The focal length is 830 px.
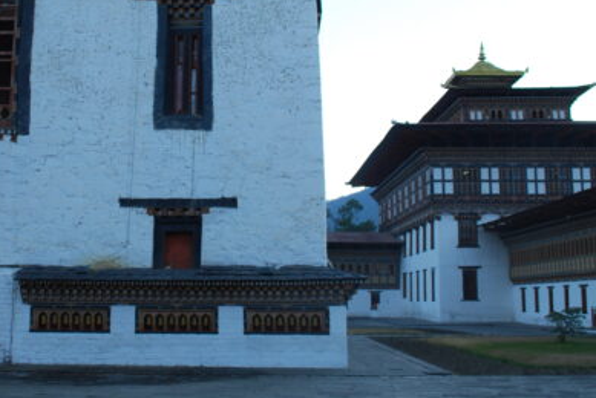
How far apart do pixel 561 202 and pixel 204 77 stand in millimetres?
22420

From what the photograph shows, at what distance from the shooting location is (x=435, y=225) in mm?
46936

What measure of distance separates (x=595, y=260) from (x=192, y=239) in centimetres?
2401

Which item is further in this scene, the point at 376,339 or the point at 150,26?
the point at 376,339

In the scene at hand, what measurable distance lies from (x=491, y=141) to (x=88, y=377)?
117 ft

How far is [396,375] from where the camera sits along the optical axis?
14.7 m

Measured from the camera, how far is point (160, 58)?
16.5 m

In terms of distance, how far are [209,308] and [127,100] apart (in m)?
4.46

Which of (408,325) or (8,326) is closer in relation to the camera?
(8,326)

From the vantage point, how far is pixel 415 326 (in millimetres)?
38869

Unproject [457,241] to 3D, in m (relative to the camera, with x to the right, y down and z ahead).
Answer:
(8.47, 2.20, 46.74)

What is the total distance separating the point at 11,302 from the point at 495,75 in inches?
1718

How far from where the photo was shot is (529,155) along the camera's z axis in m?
46.2

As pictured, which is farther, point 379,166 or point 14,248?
point 379,166

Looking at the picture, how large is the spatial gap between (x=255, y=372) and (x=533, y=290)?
102 ft

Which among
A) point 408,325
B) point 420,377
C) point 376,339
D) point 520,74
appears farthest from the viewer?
point 520,74

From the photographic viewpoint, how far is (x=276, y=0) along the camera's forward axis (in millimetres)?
16676

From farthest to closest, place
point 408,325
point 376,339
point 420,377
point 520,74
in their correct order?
1. point 520,74
2. point 408,325
3. point 376,339
4. point 420,377

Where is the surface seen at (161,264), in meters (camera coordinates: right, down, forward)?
(-2.68, 1.29, 16.25)

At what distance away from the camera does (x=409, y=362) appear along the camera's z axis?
17662 mm

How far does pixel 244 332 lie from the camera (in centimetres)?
1561

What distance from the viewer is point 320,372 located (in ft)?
49.4

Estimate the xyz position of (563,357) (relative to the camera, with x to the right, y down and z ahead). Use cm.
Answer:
(539, 323, 1839)
